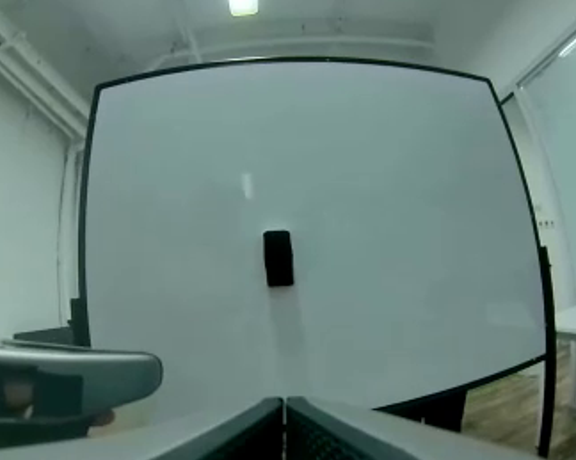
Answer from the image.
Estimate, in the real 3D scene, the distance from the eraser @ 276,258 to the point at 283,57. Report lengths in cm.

53.9 cm

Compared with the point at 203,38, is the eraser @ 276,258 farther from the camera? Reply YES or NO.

NO

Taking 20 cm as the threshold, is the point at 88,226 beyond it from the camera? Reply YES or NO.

YES

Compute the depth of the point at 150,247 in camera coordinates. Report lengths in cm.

51.9 cm

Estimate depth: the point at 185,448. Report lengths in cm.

5.5 cm

